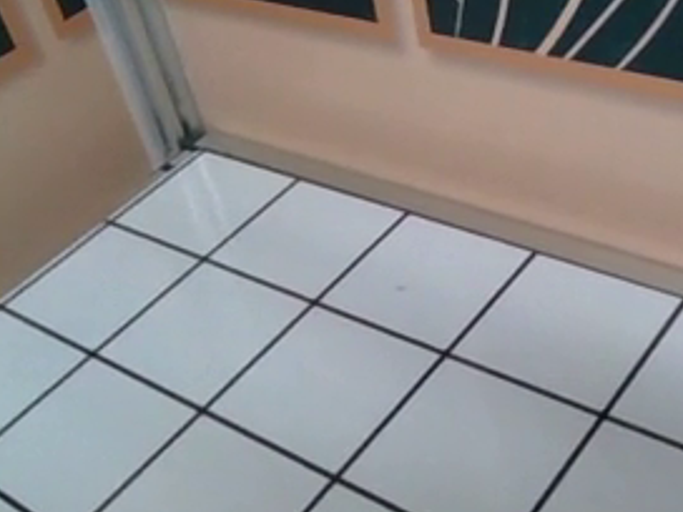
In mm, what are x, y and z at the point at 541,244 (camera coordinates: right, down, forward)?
(126, -7, 616)

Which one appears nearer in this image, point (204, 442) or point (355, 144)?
point (204, 442)

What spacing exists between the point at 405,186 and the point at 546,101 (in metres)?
0.142

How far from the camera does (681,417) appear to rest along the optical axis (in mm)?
485

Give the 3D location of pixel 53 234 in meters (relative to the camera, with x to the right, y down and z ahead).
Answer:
(-0.207, -0.014, 0.739)

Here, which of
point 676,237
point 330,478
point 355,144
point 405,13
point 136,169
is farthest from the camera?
point 136,169

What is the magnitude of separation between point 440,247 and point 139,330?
197 mm

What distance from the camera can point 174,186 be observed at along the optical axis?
756mm

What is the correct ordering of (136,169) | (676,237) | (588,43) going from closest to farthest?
(588,43)
(676,237)
(136,169)

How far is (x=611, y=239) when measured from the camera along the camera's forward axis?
0.617 metres

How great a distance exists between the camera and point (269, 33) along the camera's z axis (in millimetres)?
723

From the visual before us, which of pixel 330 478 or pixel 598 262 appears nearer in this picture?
pixel 330 478

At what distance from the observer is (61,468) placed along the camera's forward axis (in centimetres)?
55.5

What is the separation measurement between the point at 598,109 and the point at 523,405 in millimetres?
179

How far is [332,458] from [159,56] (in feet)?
1.364

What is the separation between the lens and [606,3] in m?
0.522

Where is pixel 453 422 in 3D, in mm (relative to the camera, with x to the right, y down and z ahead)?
(59, 88, 517)

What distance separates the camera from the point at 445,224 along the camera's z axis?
25.68 inches

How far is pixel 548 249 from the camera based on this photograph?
61.0cm

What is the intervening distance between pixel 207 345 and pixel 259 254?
0.086m

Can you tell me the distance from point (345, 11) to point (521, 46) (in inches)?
5.31

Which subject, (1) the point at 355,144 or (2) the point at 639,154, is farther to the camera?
(1) the point at 355,144

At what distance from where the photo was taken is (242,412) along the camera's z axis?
557 millimetres
